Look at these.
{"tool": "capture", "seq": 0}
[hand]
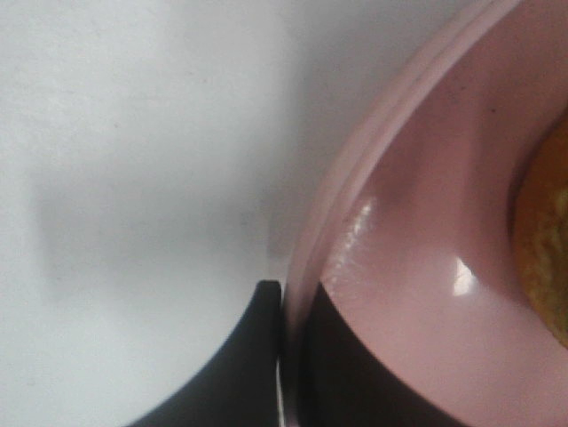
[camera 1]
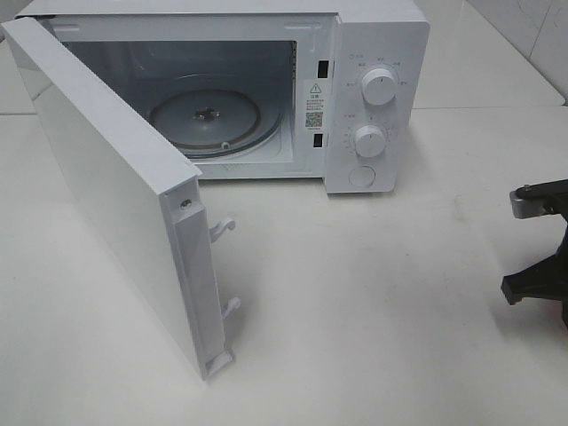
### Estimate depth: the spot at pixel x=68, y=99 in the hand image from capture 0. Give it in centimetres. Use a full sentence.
In camera coordinates, the spot at pixel x=68, y=99 in the hand image from capture 0 has a depth of 11.0 centimeters.

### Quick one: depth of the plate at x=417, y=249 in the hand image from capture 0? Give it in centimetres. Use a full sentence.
Relative to the camera, the plate at x=417, y=249 in the hand image from capture 0 sits at a depth of 12.7 centimeters.

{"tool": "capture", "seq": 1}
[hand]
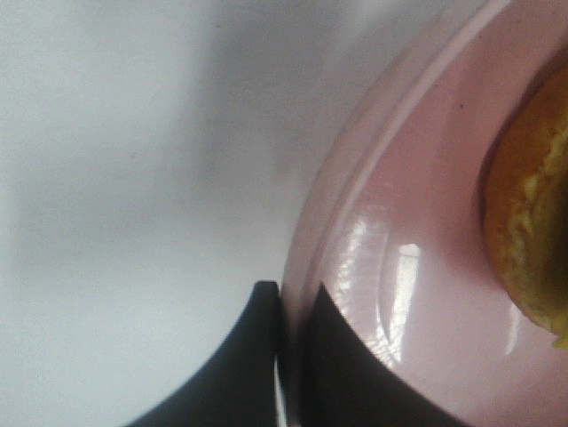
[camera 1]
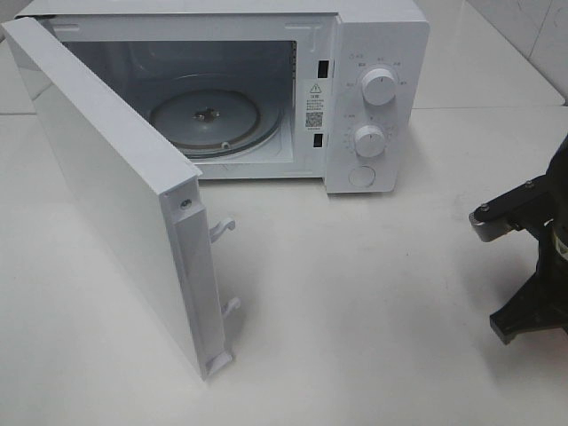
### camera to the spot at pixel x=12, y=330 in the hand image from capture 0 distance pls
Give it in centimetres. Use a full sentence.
The distance between the camera and the spot at pixel x=12, y=330 in the hand image from capture 0 comes out to 12.2 centimeters.

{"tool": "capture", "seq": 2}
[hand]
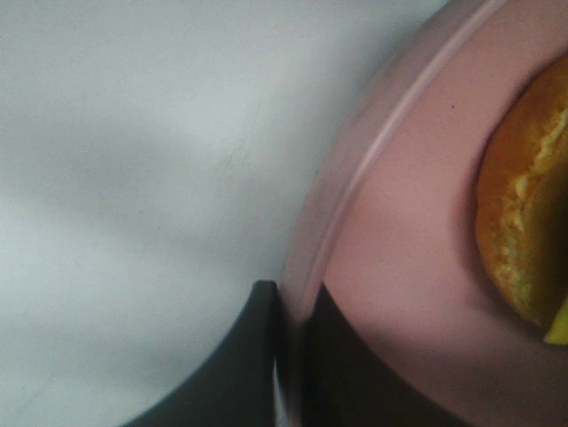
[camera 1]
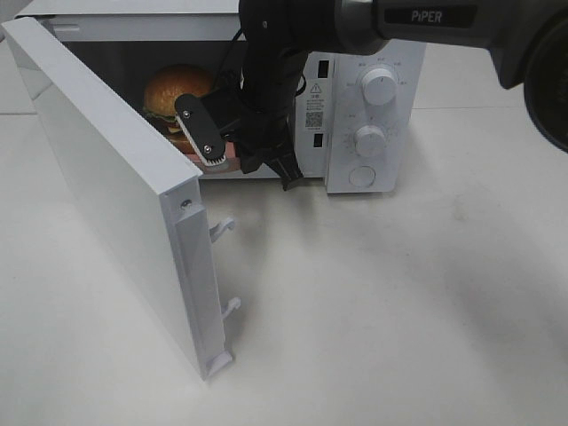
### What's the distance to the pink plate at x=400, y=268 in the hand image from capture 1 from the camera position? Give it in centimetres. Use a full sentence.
By my estimate, the pink plate at x=400, y=268 in the hand image from capture 1 is 12.9 centimeters from the camera.

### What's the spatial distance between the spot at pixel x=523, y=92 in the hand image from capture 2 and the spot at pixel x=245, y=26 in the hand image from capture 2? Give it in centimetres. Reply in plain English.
Straight-line distance, the spot at pixel x=523, y=92 in the hand image from capture 2 to the spot at pixel x=245, y=26 in the hand image from capture 2: 9.9 centimeters.

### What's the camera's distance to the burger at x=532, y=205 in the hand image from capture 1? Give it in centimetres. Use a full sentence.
Looking through the camera, the burger at x=532, y=205 in the hand image from capture 1 is about 12.4 centimeters away.

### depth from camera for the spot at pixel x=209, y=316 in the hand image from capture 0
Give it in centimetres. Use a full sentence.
The distance between the camera and the spot at pixel x=209, y=316 in the hand image from capture 0 comes out to 13.2 centimeters.

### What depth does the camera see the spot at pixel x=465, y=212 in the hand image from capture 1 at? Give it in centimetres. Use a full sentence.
The distance from the camera to the spot at pixel x=465, y=212 in the hand image from capture 1 is 13.2 centimeters.

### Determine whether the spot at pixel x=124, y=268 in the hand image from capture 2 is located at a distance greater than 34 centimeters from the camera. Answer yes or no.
No.

